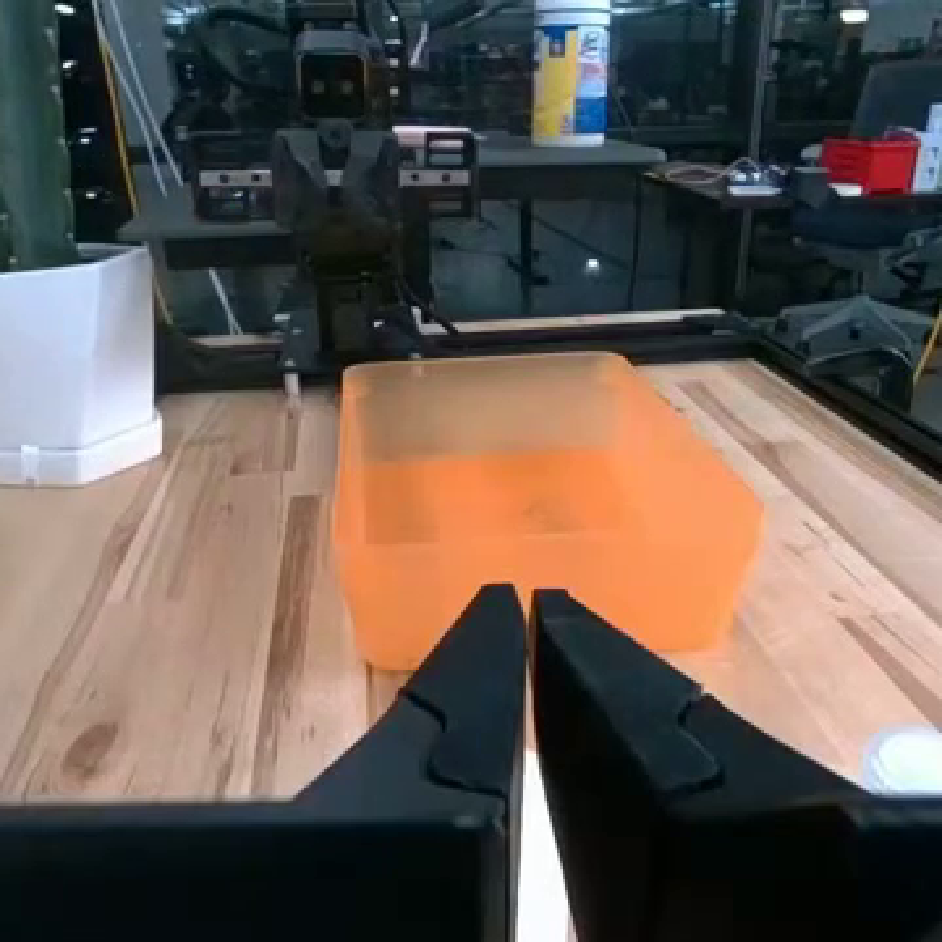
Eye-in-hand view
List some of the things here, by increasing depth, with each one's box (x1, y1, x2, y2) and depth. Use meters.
orange plastic bin: [332, 353, 761, 670], 0.559 m
white plastic jar: [531, 0, 610, 147], 1.164 m
red plastic bin: [819, 139, 918, 194], 2.360 m

